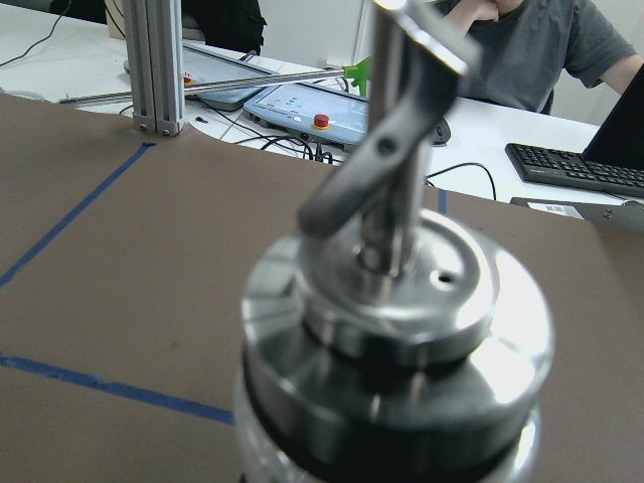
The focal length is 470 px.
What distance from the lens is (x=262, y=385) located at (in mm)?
142

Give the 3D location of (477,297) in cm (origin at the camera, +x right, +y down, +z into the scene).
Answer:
(4.6, 1.7, 13.8)

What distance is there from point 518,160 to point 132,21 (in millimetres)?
756

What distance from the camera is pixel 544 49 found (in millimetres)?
1196

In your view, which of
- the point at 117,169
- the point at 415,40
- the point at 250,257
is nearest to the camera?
the point at 415,40

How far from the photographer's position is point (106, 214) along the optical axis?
0.50 meters

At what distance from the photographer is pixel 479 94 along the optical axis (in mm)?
1263

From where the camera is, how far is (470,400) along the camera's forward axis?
131mm

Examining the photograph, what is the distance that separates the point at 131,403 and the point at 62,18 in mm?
1331

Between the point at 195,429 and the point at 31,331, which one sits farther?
the point at 31,331

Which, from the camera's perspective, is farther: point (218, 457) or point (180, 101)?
point (180, 101)

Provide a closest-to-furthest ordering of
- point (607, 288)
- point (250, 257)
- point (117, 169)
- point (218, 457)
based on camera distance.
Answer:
point (218, 457) → point (250, 257) → point (607, 288) → point (117, 169)

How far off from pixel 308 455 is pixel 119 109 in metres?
0.89

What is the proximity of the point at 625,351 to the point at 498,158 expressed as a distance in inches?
23.66

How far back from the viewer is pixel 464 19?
1124 mm

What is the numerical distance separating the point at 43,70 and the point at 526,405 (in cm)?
116.0

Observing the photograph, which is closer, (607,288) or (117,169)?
(607,288)

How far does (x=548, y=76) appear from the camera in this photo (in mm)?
1236

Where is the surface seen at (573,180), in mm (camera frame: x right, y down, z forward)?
(492, -117, 916)

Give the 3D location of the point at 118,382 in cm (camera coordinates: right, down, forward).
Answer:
(-15.5, 10.8, 35.1)

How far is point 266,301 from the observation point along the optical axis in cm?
15.2

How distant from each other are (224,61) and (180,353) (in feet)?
3.02

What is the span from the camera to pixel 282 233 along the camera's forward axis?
1.707 feet
